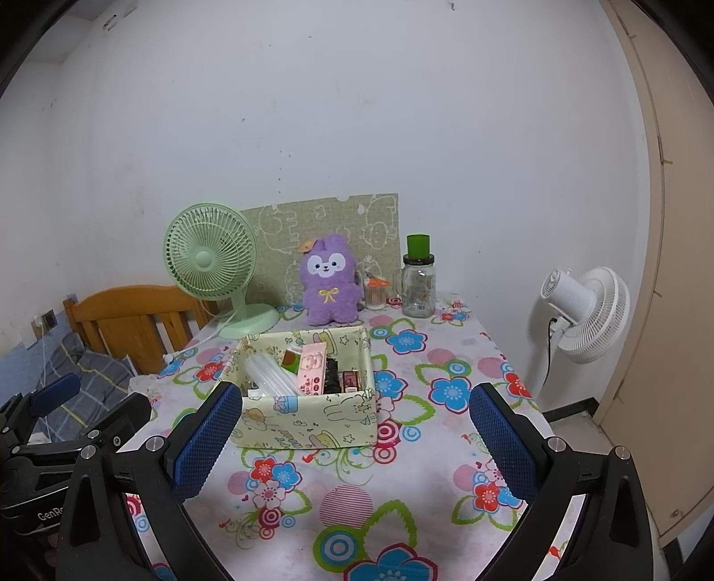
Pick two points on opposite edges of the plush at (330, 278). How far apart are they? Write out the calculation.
Physical size: about 12.6 cm
Edge pixels: (302, 282), (354, 276)
Size in the image = sqrt((354 - 302)^2 + (282 - 276)^2) = 52 px
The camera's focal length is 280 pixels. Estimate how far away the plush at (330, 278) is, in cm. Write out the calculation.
Depth = focal length * physical size / size in the image = 280 * 12.6 / 52 = 67.8 cm
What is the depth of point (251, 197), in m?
0.66
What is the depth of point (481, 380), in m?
0.41
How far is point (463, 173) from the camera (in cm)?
62.3
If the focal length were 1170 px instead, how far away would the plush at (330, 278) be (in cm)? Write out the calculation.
Depth = focal length * physical size / size in the image = 1170 * 12.6 / 52 = 283.5 cm
